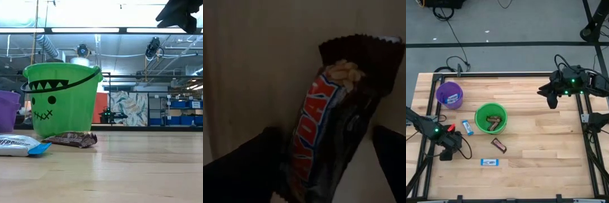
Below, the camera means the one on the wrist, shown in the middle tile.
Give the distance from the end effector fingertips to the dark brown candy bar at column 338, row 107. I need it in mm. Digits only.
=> 34
